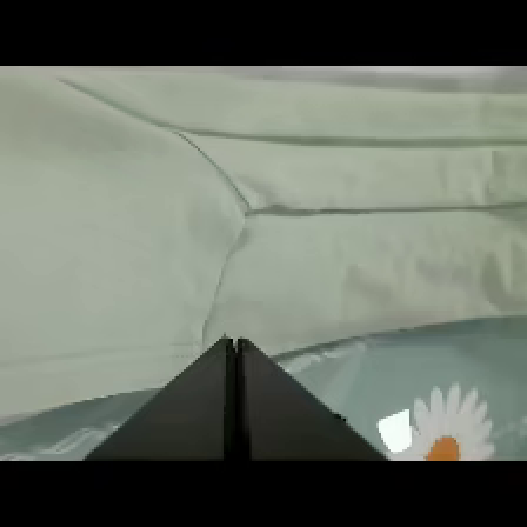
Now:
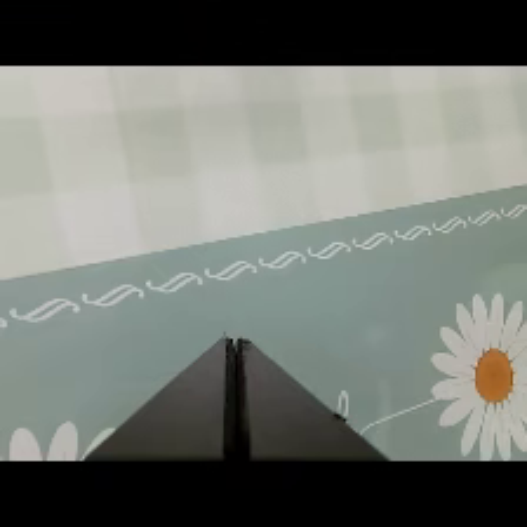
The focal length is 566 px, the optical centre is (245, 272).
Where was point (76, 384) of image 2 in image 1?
out of view
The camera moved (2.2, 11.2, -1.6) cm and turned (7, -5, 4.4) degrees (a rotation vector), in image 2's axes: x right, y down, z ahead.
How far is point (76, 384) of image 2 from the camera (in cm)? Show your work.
In image 1: out of view, so can't triangulate
Depth by eye ≈ 28.2 cm
